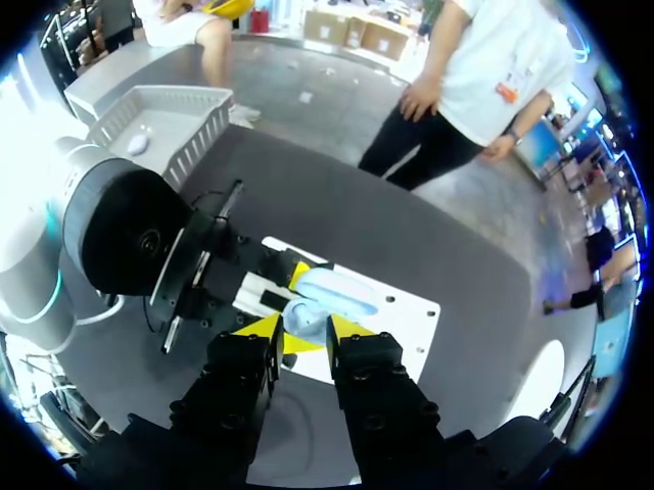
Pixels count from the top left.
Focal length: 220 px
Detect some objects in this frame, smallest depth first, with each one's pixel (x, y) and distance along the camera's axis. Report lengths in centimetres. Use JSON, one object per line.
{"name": "white rectangular board", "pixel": [412, 320], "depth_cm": 28.5}
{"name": "white plastic basket", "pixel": [181, 124], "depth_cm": 35.3}

